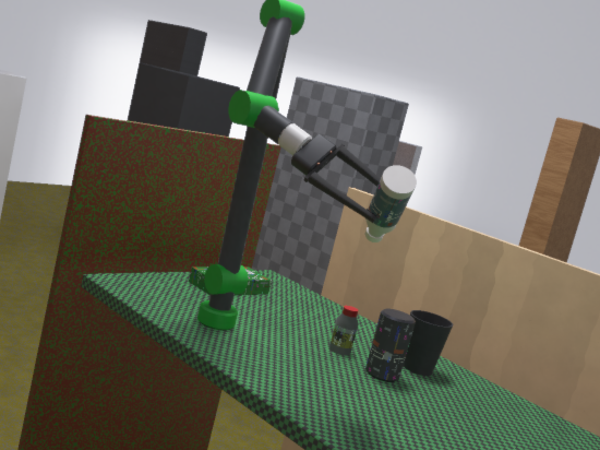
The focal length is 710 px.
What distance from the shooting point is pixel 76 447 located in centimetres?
173.9

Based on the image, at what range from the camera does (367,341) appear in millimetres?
1543

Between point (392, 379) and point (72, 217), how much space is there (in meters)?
0.75

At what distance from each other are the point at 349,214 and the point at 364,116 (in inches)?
23.63

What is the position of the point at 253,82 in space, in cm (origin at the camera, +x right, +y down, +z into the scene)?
(-7.8, -24.1, 119.5)

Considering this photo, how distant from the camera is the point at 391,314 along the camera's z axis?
1.34 m

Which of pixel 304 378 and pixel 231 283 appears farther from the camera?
pixel 231 283

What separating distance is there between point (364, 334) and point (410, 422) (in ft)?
1.30

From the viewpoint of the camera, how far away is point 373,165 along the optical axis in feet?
8.60

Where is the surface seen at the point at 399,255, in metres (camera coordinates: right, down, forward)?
(0.270, 0.081, 1.950)

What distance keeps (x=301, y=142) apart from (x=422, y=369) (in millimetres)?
554

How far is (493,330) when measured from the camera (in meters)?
1.76

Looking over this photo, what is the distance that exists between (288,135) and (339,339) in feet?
1.53

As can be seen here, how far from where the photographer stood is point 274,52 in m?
1.24

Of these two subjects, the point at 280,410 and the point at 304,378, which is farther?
the point at 304,378

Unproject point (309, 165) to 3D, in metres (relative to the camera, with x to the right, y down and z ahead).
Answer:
(0.015, -0.094, 1.125)

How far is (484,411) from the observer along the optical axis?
1326 mm

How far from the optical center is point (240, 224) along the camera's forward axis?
1.36 m

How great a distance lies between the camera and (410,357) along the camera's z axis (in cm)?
142.5

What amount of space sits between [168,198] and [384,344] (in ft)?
2.19

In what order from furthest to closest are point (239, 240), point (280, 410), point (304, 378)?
point (239, 240)
point (304, 378)
point (280, 410)

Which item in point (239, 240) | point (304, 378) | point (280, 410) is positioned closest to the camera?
point (280, 410)
